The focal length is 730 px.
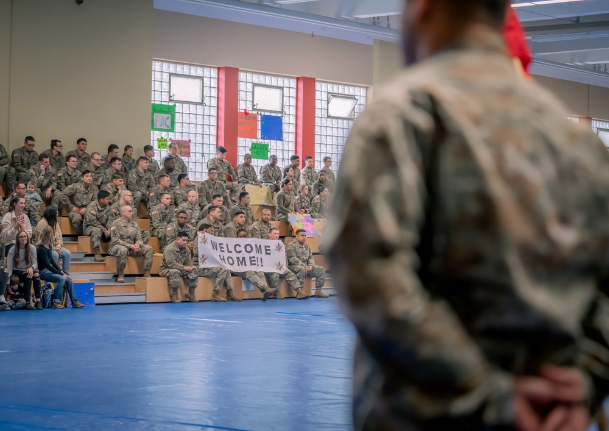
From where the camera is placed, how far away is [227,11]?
18.5 meters

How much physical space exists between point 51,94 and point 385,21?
910cm

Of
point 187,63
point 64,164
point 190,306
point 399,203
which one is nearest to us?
point 399,203

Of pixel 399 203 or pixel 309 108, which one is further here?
pixel 309 108

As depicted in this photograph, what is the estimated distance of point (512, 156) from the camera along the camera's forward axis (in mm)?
1165

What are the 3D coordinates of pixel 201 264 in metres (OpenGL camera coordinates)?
(-2.04, -0.98, -14.46)

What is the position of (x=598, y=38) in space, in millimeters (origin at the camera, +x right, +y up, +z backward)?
(8202, 4919, -20219)

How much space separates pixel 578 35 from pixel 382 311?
20.2 m

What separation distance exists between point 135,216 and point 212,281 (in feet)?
6.90

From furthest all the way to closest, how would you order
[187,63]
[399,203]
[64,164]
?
[187,63]
[64,164]
[399,203]

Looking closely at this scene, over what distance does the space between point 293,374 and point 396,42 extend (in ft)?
58.1

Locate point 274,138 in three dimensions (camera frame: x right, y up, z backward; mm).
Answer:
(-853, 2217, -20969)

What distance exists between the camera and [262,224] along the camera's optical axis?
1625cm

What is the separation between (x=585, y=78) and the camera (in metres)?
25.9

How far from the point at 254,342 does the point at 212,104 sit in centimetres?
1286

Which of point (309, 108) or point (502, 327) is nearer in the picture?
point (502, 327)

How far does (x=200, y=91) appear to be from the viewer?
1995 centimetres

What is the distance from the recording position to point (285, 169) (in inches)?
740

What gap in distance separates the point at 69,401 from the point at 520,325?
15.2 feet

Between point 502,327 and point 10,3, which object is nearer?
point 502,327

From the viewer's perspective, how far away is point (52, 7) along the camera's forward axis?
1725cm

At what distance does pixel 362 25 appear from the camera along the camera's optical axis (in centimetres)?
1980

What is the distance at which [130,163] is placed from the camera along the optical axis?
17109 millimetres
